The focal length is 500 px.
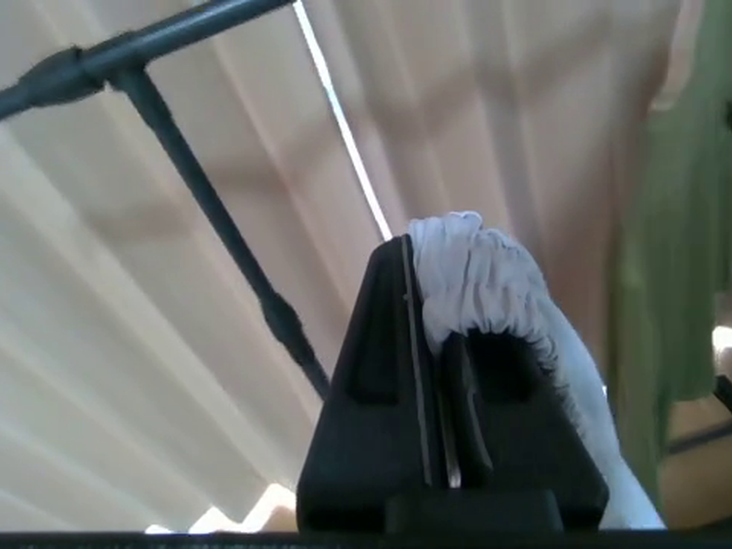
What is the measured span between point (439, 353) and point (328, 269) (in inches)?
32.62

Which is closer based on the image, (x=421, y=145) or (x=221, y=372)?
(x=421, y=145)

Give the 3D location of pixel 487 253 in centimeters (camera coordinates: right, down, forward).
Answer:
(2.6, -0.4, 10.5)

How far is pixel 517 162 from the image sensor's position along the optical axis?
0.807 metres

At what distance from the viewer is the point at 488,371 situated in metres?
0.087

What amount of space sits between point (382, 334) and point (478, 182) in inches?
29.79

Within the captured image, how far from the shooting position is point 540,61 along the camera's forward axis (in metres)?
0.729

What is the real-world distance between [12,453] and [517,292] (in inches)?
50.02

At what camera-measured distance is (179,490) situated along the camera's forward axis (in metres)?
1.226

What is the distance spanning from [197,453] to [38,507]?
401 millimetres

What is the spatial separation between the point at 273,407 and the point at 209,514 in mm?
460

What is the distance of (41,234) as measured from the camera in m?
0.765

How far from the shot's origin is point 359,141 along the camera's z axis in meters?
0.714

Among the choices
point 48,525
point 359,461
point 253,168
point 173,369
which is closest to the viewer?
point 359,461

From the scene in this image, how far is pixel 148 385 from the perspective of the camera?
99.4cm

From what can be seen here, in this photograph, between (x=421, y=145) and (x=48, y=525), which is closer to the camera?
(x=421, y=145)

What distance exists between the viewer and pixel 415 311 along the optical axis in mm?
97

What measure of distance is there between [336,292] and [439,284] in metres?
0.860

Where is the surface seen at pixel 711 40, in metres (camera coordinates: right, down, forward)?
(0.307, -0.208, 0.428)

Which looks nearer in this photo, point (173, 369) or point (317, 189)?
point (317, 189)

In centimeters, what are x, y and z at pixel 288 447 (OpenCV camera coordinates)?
(-18.4, 41.4, 119.3)

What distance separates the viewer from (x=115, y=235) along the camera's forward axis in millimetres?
760

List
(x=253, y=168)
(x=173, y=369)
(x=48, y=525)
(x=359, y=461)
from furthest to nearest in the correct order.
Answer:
(x=48, y=525), (x=173, y=369), (x=253, y=168), (x=359, y=461)
